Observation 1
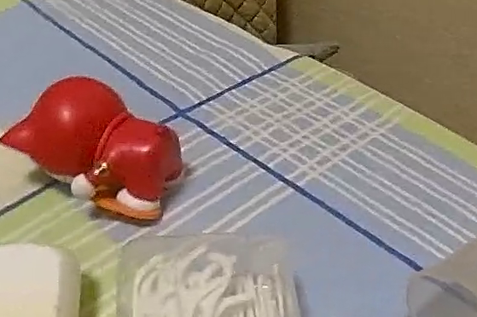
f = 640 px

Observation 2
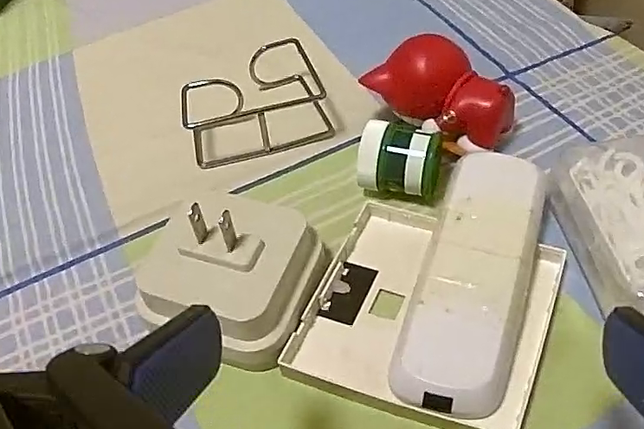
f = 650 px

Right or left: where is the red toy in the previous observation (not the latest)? left
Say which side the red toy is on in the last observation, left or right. right
